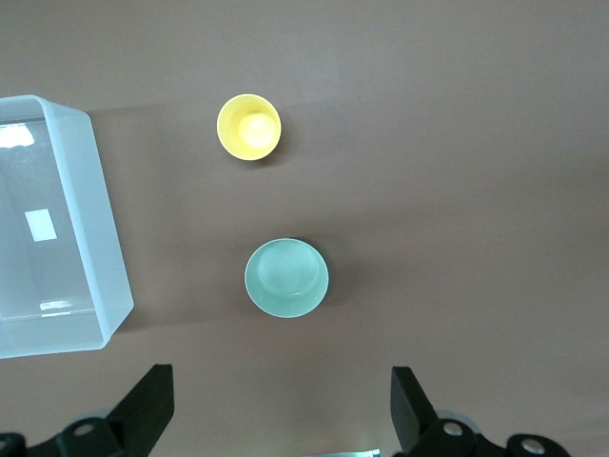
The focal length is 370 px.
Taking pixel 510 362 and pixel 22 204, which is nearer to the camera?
pixel 22 204

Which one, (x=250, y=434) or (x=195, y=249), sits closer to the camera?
(x=195, y=249)

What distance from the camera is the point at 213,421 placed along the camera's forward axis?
0.642 m

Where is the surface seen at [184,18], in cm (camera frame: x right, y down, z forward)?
(-16.2, -28.2, 48.1)

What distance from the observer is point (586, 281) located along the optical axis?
1.907 feet

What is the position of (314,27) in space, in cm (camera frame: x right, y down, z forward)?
(0.9, -27.1, 48.3)

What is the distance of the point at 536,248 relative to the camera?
0.566 meters

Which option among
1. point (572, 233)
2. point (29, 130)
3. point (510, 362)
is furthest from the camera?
point (510, 362)

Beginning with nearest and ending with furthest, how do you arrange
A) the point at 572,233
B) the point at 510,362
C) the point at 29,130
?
the point at 29,130 → the point at 572,233 → the point at 510,362

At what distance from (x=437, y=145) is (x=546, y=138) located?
6.17 inches

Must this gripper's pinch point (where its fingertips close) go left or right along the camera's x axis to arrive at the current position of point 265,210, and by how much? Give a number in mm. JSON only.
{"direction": "left", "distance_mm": 52}

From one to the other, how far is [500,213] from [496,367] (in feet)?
0.880

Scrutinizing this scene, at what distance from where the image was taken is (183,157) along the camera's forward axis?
1.732ft

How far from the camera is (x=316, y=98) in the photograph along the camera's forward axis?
0.508 meters

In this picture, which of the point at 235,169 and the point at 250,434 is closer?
the point at 235,169

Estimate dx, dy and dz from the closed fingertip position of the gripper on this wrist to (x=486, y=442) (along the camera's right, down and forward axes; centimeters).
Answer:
(6.2, -0.2, -5.9)

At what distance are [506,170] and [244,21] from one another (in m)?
0.421

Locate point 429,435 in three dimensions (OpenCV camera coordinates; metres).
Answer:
(0.034, 0.057, 0.102)

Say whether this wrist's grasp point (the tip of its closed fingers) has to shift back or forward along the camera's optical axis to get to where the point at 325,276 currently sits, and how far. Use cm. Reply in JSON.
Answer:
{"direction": "forward", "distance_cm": 38.3}

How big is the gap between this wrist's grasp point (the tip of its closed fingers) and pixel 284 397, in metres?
0.515

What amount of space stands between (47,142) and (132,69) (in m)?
0.162

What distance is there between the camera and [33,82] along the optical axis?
499 mm

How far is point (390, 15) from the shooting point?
477 millimetres

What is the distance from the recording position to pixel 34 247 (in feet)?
1.821

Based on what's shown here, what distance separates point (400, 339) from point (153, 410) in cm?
52.8

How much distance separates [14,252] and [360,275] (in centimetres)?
53.1

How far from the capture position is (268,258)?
562mm
